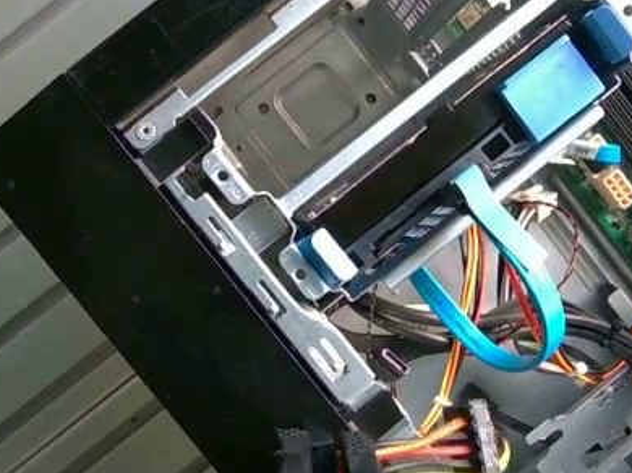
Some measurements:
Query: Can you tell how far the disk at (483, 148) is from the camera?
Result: 19.6 centimetres
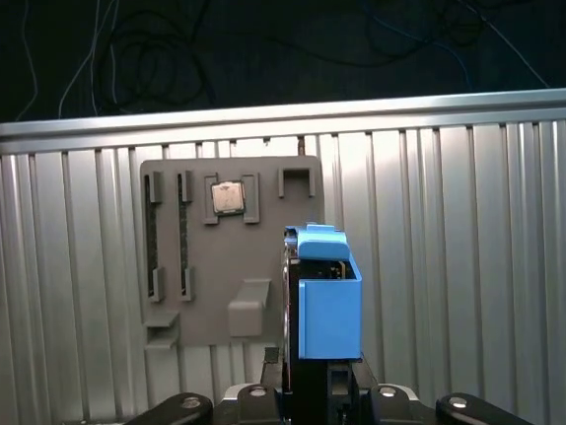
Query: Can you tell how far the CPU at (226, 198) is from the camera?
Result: 44.0 centimetres
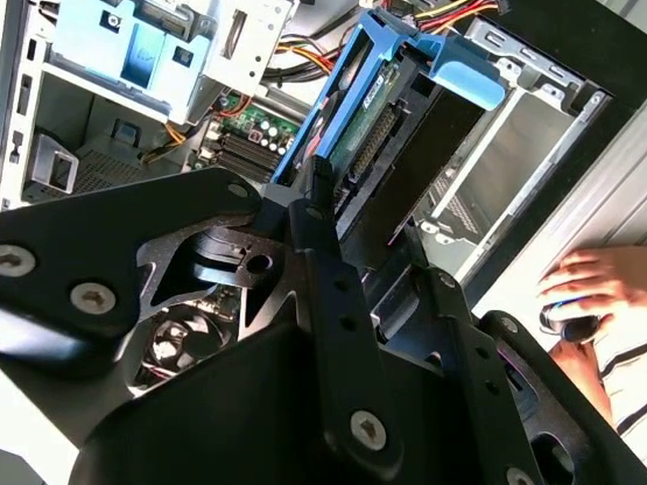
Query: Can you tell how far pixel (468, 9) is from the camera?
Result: 24.8 centimetres
